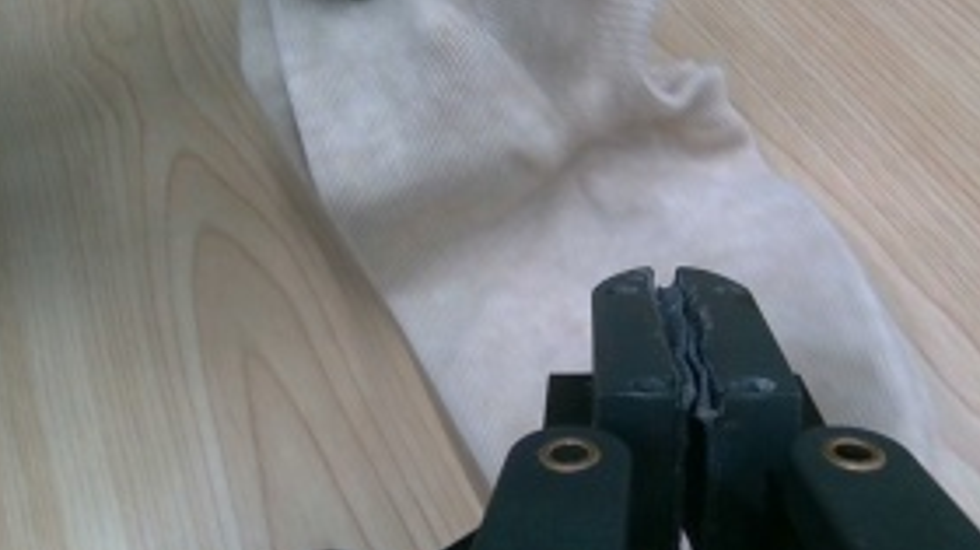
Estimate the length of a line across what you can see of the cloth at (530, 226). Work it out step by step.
Real span ~ 9.1 cm
Endpoints: (385, 297), (744, 122)
Span in pixels = sqrt((744 - 385)**2 + (297 - 122)**2) = 399 px
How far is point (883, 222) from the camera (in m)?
0.162
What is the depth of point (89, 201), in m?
0.194
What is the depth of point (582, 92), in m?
0.140
